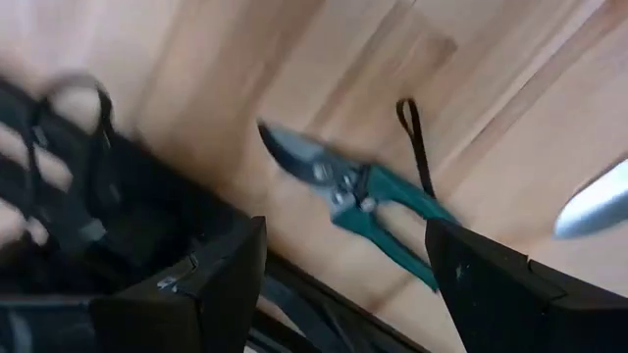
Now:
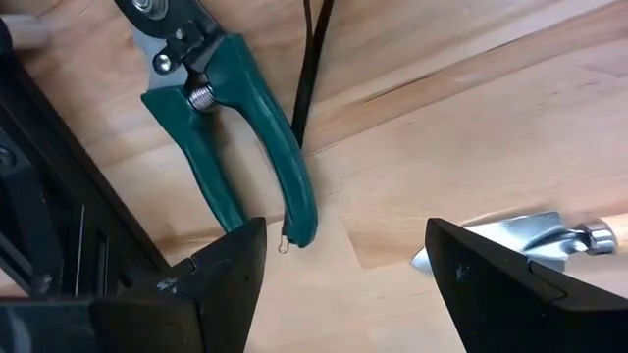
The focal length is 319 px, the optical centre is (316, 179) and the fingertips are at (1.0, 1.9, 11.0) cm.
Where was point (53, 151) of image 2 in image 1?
[296, 278]
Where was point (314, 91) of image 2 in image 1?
[428, 165]
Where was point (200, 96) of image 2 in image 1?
[368, 204]
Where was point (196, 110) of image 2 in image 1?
[367, 213]
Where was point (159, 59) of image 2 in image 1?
[335, 197]
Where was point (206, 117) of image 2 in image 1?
[372, 213]
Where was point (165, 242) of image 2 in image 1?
[375, 306]
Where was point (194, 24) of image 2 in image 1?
[350, 169]
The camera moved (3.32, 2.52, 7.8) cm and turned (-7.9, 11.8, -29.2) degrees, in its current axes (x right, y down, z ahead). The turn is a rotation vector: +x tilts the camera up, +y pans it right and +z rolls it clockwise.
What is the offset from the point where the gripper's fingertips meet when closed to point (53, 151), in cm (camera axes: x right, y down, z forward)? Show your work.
Match in image 1: (296, 278)
Lens distortion: small
Corrected for the turn = (296, 278) rotated by (7.9, -11.8, 29.2) degrees = (196, 198)
Parallax in x = 196 - 53 = 143 px
Pixels from centre = 196 - 316 = -120 px
Depth = (focal length · move right - pixels from centre · move ahead) / parallax = (319 · 3.32 - (-120) · 7.8) / 143 = (1059.08 - (-936)) / 143 = 1995.08 / 143 = 14.0 cm
Right of the camera ≈ -11.7 cm
Down from the camera ≈ -1.2 cm
Offset = (right, down, depth) - fingertips = (-11.7, -1.2, 14.0) - (1.0, 1.9, 11.0) = (-12.7, -3.1, 3.0) cm
Between the fingers? no
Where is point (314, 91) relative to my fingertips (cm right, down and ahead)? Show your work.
Match in image 1: (428, 165)
Lens distortion: small
Corrected for the turn = (428, 165) rotated by (7.9, -11.8, 29.2) degrees = (365, 162)
Parallax in y = 162 - 91 = 71 px
Pixels from centre = 162 - 179 = -17 px
Depth = (focal length · move down - pixels from centre · move ahead) / parallax = (319 · 2.52 - (-17) · 7.8) / 71 = (803.88 - (-132.6)) / 71 = 936.48 / 71 = 13.2 cm
Right of the camera = (x - centre x) · depth / focal length = (314 - 316) · 13.2 / 319 = -0.1 cm
Down from the camera = (y - centre y) · depth / focal length = (91 - 179) · 13.2 / 319 = -3.6 cm
Offset = (right, down, depth) - fingertips = (-0.1, -3.6, 13.2) - (1.0, 1.9, 11.0) = (-1.1, -5.5, 2.2) cm
Between the fingers? no
